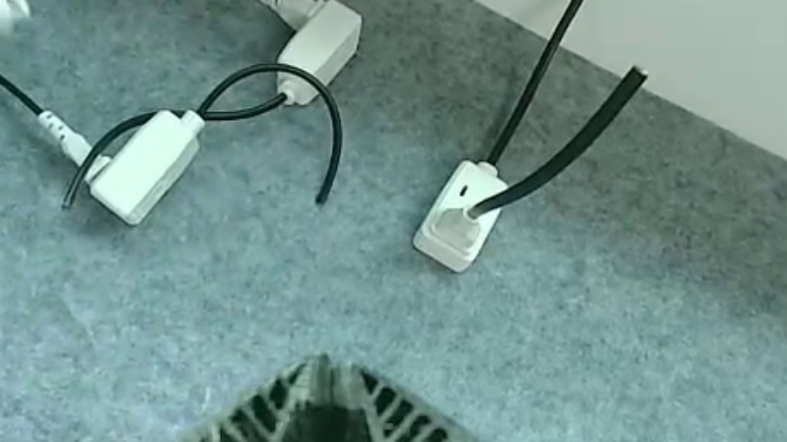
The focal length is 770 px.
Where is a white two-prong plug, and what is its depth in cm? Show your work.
Pixel: (450, 236)
Endpoints: (438, 260), (492, 165)
Apparent size = √((492 − 438)² + (260 − 165)²) = 109 px
Physical size ≈ 5.7 cm
Distance from the camera = focal length × physical size ÷ apparent size = 770 × 5.7 ÷ 109 = 40.3 cm
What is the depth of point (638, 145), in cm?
44.0
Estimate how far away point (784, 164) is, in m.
0.454
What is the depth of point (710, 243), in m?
0.424
